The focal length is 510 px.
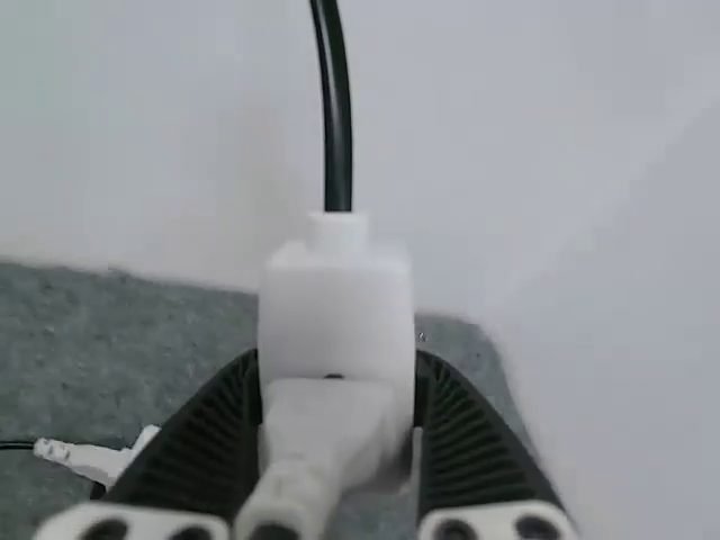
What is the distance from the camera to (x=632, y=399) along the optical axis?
1.278 feet

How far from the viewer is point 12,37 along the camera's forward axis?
20.7cm

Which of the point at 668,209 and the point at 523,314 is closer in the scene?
the point at 668,209

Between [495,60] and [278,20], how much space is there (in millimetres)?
119

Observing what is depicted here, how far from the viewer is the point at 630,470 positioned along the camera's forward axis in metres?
0.394

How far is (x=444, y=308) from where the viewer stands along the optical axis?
0.459 metres

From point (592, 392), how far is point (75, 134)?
0.394 metres

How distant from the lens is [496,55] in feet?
0.899

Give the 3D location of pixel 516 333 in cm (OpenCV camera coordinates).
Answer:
(13.2, 5.7, 46.3)

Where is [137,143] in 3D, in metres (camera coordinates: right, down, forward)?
(-0.118, -0.064, 0.257)

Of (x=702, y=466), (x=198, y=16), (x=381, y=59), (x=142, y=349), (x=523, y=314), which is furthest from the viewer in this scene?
(x=523, y=314)

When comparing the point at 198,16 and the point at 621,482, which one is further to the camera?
the point at 621,482

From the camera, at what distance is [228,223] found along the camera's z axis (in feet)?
1.022

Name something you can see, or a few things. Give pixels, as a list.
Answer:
- white connector block (335,294)

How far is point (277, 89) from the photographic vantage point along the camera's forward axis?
25.4 centimetres

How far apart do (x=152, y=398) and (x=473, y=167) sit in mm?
241

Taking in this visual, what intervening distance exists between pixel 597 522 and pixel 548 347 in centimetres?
14.2

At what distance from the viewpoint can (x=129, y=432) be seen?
0.892 feet
